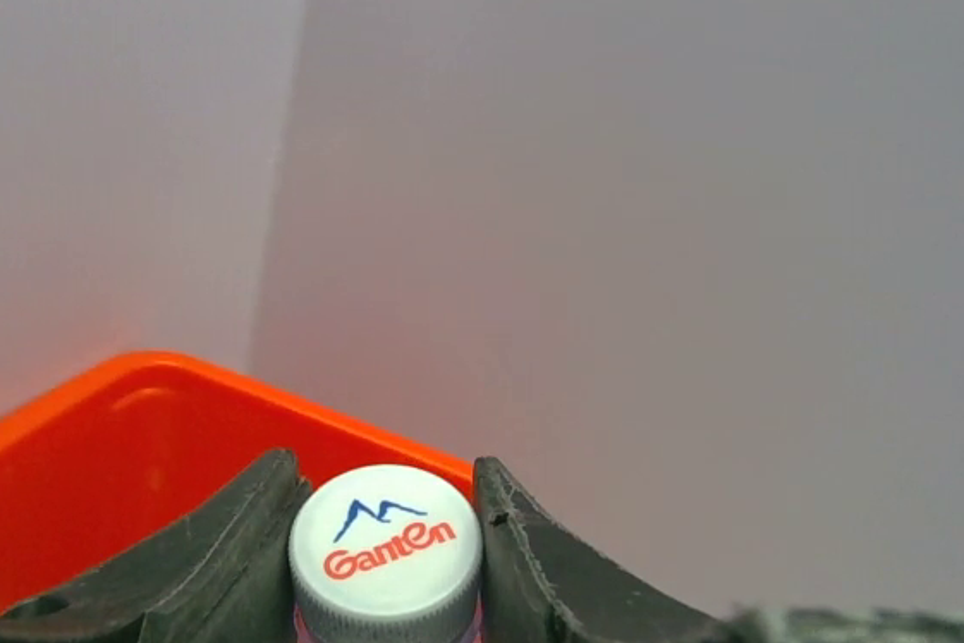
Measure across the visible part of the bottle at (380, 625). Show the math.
Actual size ≈ 2.8 cm
Edges: (296, 625), (476, 625)
Apparent size = 476 - 296 = 180 px
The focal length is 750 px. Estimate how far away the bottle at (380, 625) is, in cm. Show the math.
Depth = focal length × actual size / apparent size = 750 × 2.8 / 180 = 11.7 cm
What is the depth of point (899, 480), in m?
0.539
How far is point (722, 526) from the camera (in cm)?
60.4
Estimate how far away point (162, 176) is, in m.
0.479
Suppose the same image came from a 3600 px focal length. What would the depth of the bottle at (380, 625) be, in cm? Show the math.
Depth = focal length × actual size / apparent size = 3600 × 2.8 / 180 = 56.0 cm
